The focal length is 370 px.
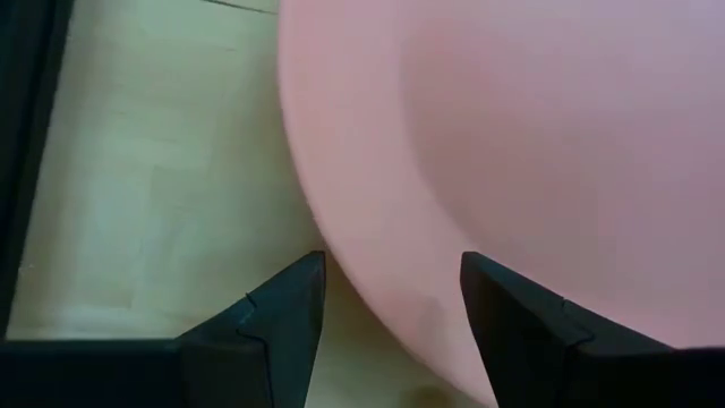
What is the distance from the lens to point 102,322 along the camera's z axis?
4.54 inches

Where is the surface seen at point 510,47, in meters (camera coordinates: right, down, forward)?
(0.055, -0.060, 0.137)

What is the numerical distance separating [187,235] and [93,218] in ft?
0.097

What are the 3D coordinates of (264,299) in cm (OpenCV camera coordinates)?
(-2.0, 1.9, 7.4)

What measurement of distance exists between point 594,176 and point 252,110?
12.9 cm

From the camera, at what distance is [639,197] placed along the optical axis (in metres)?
0.142

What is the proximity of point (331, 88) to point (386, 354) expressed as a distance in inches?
3.56

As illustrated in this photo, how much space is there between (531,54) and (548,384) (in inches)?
4.68

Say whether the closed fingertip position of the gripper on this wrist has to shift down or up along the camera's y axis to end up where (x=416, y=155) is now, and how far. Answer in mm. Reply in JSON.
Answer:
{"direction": "up", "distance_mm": 37}

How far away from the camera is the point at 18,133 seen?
0.112 metres

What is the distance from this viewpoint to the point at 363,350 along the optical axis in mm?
126

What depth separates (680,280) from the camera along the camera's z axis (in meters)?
0.140

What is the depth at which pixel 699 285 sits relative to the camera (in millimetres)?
141

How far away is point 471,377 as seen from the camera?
0.107 metres

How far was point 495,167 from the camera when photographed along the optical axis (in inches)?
5.23

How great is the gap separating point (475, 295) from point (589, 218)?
73mm

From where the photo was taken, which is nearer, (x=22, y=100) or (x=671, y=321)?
(x=22, y=100)

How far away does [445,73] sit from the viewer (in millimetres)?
131

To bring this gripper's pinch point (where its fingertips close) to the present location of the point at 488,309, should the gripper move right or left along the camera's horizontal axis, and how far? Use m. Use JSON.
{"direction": "right", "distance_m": 0.020}

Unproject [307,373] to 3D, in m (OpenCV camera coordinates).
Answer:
(-0.014, 0.040, 0.088)

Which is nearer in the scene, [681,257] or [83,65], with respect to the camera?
[83,65]

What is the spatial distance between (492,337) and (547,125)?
0.088m

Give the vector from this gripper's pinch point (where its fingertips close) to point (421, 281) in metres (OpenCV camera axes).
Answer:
(0.008, 0.004, 0.004)

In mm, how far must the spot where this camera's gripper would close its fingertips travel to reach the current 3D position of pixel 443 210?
30
